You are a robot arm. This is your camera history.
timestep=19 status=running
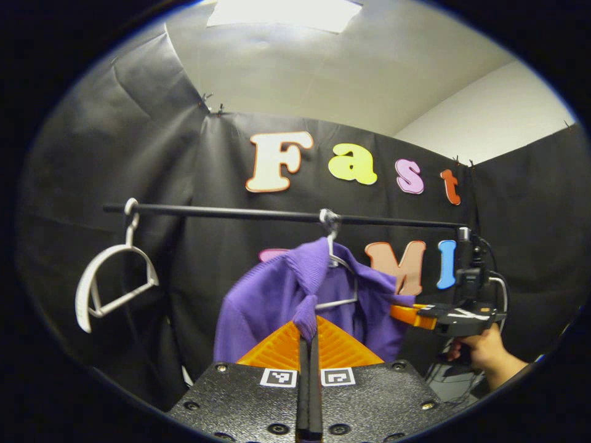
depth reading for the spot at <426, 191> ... 839 mm
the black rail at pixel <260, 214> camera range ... 317 mm
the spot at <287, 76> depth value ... 1315 mm
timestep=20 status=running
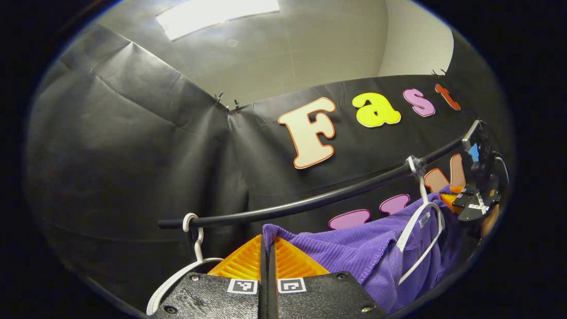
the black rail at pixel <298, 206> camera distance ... 187 mm
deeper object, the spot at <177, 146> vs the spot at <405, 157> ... the spot at <405, 157>
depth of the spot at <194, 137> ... 468 mm
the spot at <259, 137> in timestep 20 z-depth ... 732 mm
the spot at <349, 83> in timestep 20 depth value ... 770 mm
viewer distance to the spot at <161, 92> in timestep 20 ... 369 mm
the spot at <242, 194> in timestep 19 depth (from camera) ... 716 mm
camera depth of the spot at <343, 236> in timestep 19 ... 685 mm
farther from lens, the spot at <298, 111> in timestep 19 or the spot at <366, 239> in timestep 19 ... the spot at <298, 111> in timestep 19
